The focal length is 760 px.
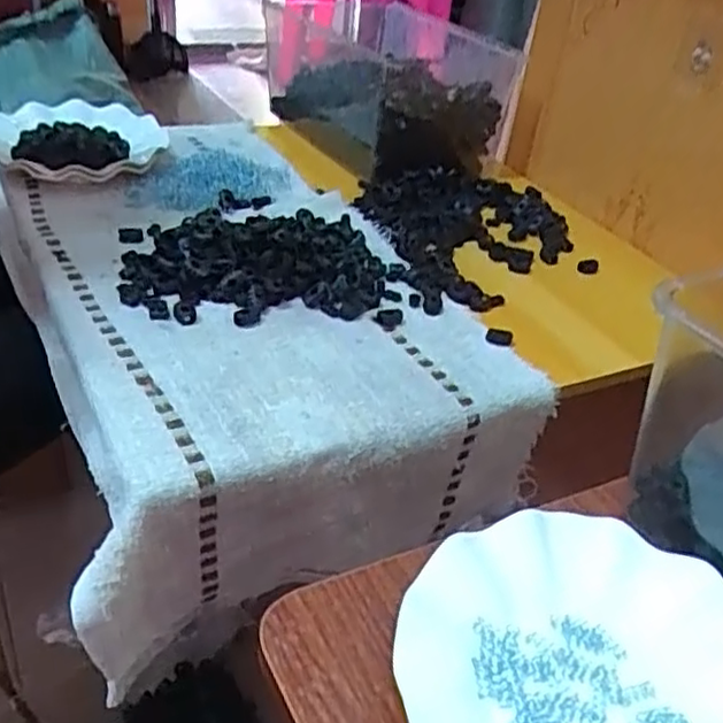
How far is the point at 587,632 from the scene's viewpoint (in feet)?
1.22

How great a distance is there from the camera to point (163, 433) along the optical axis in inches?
19.43

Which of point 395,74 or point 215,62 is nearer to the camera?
point 395,74

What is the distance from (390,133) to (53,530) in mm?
727

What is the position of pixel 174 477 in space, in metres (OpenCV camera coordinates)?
(-0.114, 0.071, 0.464)

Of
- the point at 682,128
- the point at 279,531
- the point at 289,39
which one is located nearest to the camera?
the point at 279,531

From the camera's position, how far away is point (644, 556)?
0.40 m

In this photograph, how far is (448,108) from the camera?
842 millimetres

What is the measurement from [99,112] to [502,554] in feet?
2.18

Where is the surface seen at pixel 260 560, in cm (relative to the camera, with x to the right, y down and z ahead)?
(-7.3, 14.3, 54.9)

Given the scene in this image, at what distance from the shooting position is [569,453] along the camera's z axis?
0.64m

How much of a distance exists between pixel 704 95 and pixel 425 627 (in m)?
0.58

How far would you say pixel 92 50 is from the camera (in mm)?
1203

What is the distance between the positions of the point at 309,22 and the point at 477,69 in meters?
1.34

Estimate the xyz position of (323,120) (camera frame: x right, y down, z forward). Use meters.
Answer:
(-0.047, -0.302, 0.956)

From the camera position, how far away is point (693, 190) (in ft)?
2.52

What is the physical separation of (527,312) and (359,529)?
248mm

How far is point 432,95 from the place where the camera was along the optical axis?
84.8 centimetres

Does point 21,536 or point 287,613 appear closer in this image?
point 287,613

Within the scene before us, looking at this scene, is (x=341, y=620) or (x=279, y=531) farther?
(x=279, y=531)

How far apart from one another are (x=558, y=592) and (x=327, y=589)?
117mm

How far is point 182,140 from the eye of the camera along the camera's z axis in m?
0.86

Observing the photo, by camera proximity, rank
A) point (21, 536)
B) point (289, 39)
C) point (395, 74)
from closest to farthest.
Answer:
point (395, 74), point (21, 536), point (289, 39)
